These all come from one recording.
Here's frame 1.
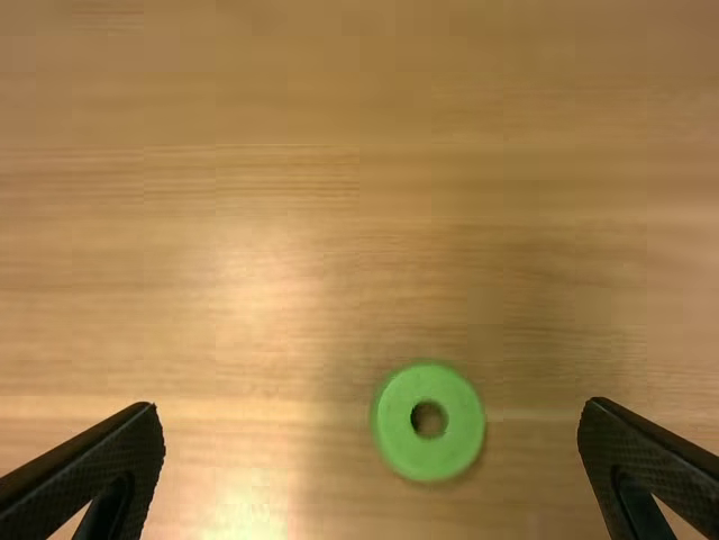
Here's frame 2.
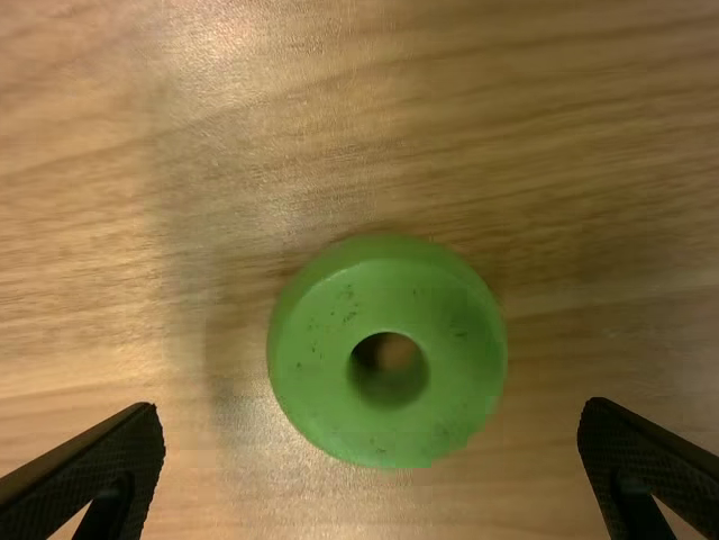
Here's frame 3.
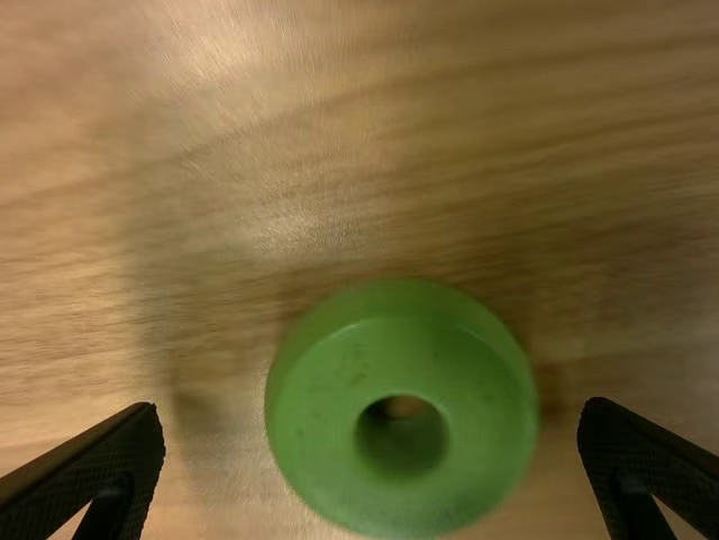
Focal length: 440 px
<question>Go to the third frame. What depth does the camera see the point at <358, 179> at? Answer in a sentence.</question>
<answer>It's roughly 3.4 inches from the lens.</answer>
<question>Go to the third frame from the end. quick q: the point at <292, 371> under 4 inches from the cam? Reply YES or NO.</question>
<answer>NO</answer>
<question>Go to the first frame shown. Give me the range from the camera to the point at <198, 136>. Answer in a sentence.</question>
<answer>It's roughly 10.6 inches from the lens.</answer>
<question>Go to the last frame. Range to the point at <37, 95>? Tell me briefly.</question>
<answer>Approximately 3.3 inches.</answer>
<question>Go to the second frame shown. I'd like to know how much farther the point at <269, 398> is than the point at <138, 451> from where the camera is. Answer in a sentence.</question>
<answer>The gap is 1.6 inches.</answer>
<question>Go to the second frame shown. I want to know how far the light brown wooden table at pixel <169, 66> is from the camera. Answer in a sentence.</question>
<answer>The camera is 3.7 inches from the light brown wooden table at pixel <169, 66>.</answer>
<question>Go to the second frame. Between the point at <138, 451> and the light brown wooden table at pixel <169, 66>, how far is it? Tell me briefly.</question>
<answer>3.1 inches</answer>
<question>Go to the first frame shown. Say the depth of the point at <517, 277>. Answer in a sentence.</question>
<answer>The depth is 9.4 inches.</answer>
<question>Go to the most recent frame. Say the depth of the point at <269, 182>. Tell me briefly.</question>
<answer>Depth: 3.4 inches.</answer>
